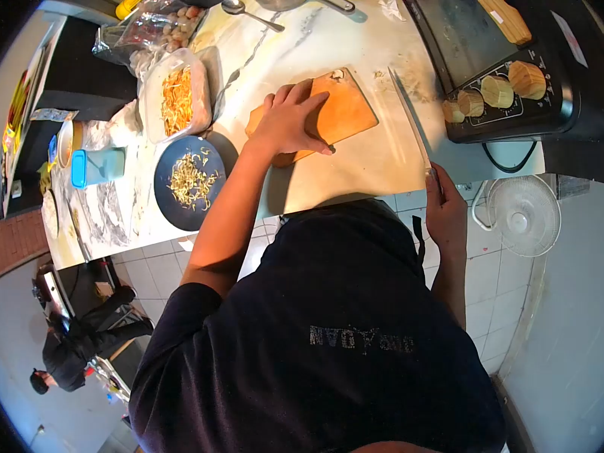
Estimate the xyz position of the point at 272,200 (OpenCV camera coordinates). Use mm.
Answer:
(-59, -53, 464)

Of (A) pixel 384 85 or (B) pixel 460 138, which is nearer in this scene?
(B) pixel 460 138

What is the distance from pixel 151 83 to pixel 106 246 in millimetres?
553

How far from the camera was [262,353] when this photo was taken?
0.26m

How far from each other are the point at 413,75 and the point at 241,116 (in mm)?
360

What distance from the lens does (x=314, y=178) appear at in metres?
0.44

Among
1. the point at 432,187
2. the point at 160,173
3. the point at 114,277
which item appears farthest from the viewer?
the point at 114,277

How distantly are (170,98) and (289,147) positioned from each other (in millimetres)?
336

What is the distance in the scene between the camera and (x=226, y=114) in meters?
0.43

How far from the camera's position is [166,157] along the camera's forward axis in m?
0.43

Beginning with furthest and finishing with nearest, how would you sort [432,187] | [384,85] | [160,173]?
[160,173]
[384,85]
[432,187]

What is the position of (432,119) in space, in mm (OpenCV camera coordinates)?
(253, -214, 370)

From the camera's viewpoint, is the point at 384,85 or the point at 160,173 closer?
the point at 384,85

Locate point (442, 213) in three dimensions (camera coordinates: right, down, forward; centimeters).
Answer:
(20.9, -2.1, 30.1)

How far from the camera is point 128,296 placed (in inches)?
74.65

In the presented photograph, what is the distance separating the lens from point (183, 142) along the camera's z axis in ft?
1.39

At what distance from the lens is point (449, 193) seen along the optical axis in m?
0.30

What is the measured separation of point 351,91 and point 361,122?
64 mm

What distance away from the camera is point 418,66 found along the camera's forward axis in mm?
345

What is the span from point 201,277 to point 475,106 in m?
0.47

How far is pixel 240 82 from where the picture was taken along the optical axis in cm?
41.2

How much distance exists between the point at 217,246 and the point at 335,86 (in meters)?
0.35

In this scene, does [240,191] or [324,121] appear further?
[324,121]
